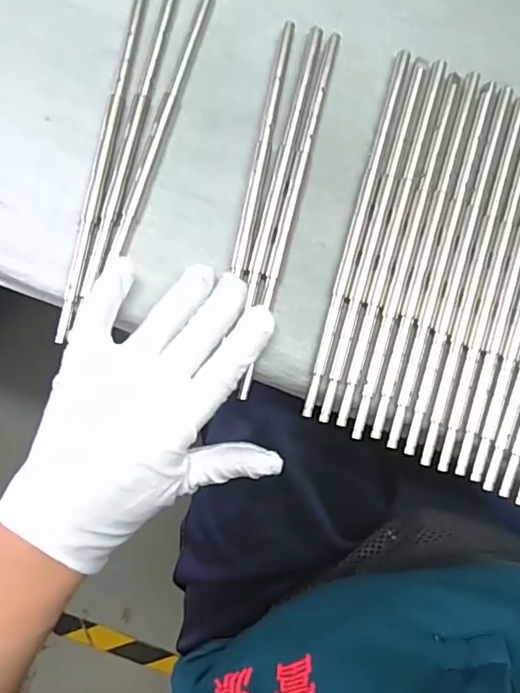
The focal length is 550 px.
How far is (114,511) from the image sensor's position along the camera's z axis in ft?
0.874

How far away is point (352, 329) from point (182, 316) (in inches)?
3.66

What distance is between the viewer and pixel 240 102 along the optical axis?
326mm

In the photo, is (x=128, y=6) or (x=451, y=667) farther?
(x=128, y=6)

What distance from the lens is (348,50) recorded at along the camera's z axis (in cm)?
33.2

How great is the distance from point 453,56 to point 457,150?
0.057 metres

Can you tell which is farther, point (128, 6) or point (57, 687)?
point (57, 687)

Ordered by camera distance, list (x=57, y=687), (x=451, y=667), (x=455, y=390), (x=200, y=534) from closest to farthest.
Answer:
(x=451, y=667) < (x=455, y=390) < (x=200, y=534) < (x=57, y=687)

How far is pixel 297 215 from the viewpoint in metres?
0.320

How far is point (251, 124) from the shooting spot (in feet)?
1.067

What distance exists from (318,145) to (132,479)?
21.3cm

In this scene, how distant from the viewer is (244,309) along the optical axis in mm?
302

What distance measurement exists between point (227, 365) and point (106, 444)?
7.3 centimetres

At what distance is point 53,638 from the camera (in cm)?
100.3

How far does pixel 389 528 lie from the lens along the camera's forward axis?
38.3cm

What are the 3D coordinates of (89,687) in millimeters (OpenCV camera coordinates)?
(-310, 621, 972)

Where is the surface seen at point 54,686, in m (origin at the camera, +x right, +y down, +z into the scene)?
(-0.378, 0.625, 0.980)

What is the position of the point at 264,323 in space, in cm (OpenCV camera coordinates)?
(0.2, -1.2, 29.7)

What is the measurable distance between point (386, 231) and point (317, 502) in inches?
7.29

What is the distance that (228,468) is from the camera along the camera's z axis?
29.2cm

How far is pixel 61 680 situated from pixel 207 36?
1075 mm

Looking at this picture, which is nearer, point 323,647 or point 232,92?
point 323,647

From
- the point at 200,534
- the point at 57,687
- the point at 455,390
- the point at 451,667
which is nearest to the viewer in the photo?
the point at 451,667
